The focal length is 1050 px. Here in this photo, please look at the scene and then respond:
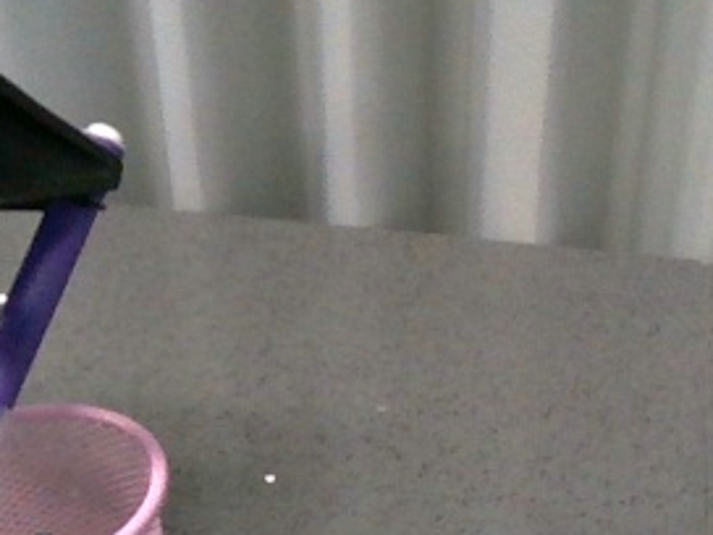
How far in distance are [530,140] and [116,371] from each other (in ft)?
0.94

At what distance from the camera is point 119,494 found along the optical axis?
34.6 centimetres

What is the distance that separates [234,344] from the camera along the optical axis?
1.872 feet

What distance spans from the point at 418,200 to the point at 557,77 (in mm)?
133

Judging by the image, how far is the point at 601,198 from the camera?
26.80 inches

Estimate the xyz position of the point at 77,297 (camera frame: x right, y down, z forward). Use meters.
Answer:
(-0.163, 0.018, 0.620)

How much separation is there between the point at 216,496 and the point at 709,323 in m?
0.30

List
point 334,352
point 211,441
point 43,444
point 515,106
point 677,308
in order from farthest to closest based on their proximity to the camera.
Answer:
1. point 515,106
2. point 677,308
3. point 334,352
4. point 211,441
5. point 43,444

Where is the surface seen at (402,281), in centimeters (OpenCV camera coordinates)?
(2.8, 0.9, 63.6)

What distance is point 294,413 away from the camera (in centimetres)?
51.0

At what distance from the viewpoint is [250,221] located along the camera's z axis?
717 millimetres

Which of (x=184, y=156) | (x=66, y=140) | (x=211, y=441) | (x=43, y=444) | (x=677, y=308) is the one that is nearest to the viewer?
(x=66, y=140)

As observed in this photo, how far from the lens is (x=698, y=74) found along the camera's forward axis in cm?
62.9

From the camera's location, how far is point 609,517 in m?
0.44

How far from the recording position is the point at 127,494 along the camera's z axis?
34.2cm

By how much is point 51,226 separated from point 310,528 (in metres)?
0.18

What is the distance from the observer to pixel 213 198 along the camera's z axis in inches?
28.90

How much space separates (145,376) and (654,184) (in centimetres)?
34.4

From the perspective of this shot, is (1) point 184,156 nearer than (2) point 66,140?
No

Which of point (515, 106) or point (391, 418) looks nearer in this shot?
point (391, 418)

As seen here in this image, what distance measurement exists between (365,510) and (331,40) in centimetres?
33.4

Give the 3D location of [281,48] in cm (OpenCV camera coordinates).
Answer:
(-4.9, -14.4, 70.9)

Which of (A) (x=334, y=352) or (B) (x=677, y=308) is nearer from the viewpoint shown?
(A) (x=334, y=352)
